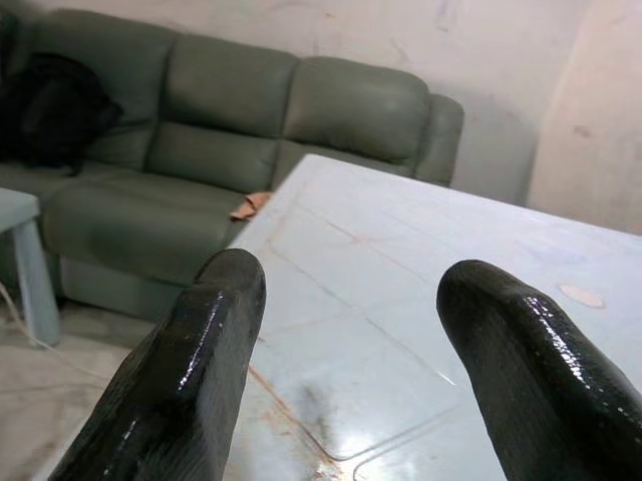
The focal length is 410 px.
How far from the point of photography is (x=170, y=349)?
6.2 cm

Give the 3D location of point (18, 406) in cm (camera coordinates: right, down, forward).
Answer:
(-71.5, 38.5, 95.1)

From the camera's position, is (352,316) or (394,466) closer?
(394,466)

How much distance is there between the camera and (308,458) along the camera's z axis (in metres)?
0.211

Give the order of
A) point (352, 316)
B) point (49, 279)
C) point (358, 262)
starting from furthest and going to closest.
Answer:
point (49, 279), point (358, 262), point (352, 316)

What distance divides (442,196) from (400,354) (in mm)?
558

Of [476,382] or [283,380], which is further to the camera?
[283,380]

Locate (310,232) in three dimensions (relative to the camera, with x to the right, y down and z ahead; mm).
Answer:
(-16, -10, 476)

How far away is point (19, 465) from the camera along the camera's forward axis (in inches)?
33.04

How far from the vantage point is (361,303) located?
0.358m

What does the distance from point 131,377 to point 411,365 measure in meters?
0.264

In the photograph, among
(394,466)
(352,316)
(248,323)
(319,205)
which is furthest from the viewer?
(319,205)

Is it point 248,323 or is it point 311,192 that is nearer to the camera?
point 248,323

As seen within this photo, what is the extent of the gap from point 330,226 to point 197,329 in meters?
0.443

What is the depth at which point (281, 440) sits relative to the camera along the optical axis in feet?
0.713

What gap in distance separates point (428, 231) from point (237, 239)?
27.8 cm

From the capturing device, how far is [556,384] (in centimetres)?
6.1

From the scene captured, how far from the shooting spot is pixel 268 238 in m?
0.438

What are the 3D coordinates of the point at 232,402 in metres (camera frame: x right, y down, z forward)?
(-0.017, 0.030, 0.076)

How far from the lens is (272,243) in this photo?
1.412 feet

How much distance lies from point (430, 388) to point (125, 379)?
0.254m

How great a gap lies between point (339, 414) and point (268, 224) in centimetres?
27.1

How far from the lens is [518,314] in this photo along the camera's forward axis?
72mm
